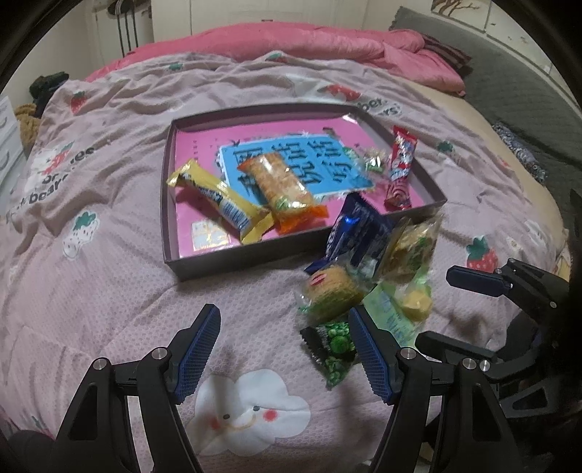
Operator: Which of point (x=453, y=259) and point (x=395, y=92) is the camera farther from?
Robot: Point (x=395, y=92)
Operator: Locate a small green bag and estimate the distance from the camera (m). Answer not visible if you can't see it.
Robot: (x=334, y=349), 0.138 m
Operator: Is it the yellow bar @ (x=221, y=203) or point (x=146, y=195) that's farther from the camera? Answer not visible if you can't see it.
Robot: Point (x=146, y=195)
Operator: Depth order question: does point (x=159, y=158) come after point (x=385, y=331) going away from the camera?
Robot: Yes
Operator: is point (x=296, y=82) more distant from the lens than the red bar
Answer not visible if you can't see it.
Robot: Yes
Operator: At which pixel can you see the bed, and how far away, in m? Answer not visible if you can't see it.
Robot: (x=108, y=291), 0.148 m
